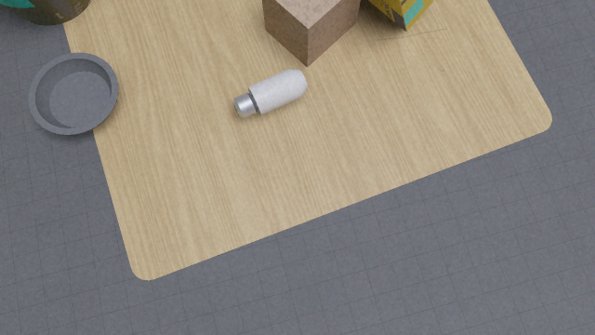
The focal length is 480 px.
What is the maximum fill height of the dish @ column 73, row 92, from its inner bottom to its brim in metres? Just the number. 0.010
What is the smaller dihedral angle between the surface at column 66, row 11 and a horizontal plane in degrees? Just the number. 78
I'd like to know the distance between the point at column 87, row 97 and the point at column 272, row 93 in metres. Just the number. 0.136
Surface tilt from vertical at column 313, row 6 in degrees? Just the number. 90
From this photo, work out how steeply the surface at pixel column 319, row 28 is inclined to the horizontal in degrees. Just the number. 90
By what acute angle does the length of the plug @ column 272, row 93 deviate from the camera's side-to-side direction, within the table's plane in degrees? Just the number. 26
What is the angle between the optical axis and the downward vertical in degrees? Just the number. 16
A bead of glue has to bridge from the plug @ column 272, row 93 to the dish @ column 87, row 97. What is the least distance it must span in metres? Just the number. 0.080
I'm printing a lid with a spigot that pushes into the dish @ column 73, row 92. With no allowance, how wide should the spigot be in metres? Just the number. 0.053
